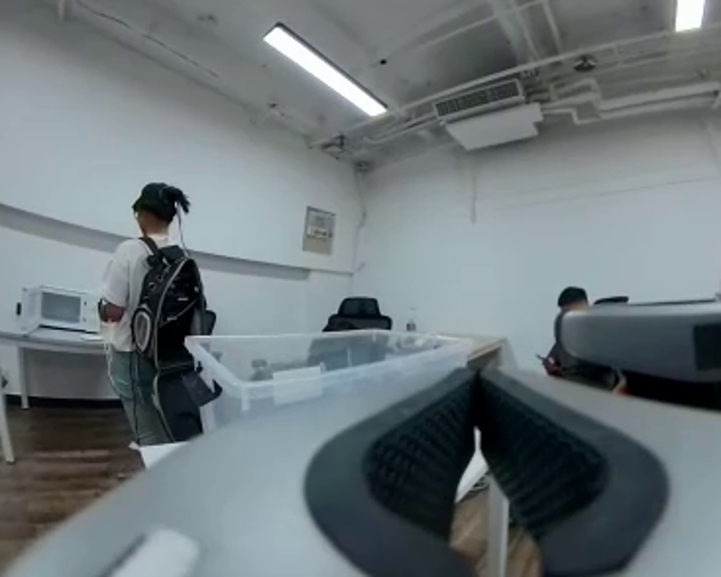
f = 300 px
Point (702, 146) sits 1.28 m from the camera.
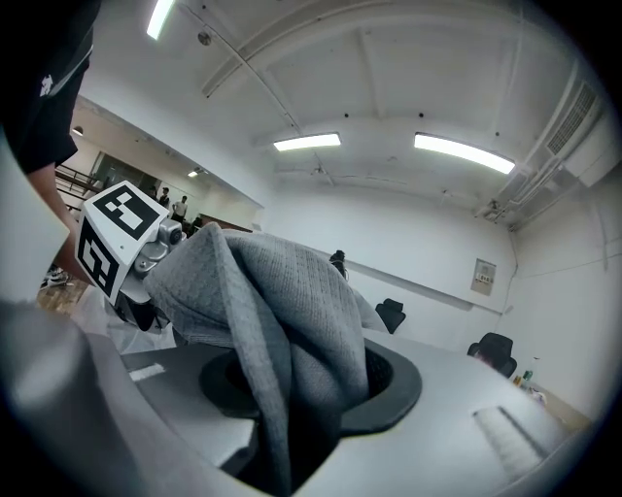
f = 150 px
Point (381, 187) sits 2.75 m from the camera.
